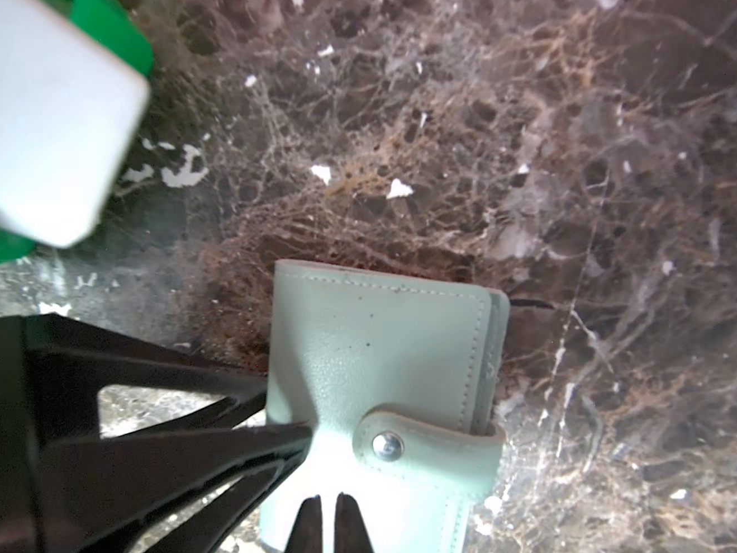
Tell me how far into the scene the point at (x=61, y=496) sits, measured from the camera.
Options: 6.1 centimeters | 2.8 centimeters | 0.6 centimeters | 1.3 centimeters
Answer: 6.1 centimeters
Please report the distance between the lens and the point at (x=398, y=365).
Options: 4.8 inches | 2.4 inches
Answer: 4.8 inches
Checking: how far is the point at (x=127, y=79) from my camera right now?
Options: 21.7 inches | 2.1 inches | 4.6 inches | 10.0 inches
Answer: 2.1 inches
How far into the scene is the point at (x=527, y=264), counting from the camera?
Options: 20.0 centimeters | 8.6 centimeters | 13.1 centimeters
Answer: 13.1 centimeters
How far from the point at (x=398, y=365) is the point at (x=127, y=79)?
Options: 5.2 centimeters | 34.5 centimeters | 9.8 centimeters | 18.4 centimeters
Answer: 9.8 centimeters
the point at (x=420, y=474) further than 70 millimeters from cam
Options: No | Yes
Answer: Yes
